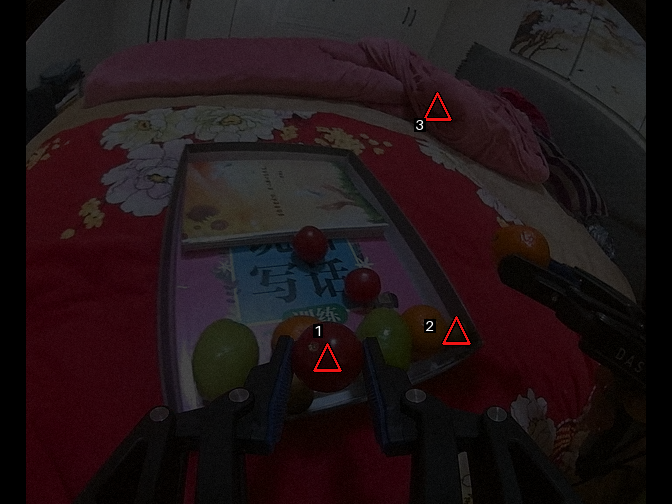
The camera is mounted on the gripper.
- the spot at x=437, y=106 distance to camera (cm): 60
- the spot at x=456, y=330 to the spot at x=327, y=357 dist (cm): 14
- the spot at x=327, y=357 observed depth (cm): 10
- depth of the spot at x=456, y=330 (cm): 19
